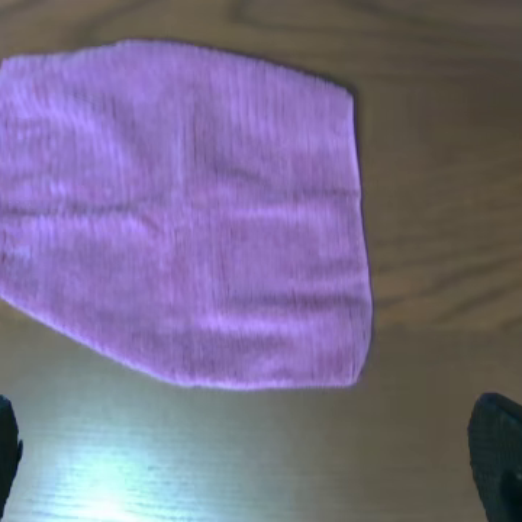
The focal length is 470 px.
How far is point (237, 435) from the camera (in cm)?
35.9
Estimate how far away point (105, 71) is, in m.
0.391
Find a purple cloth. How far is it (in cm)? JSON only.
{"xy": [174, 245], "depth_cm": 37.2}
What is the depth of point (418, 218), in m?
0.357
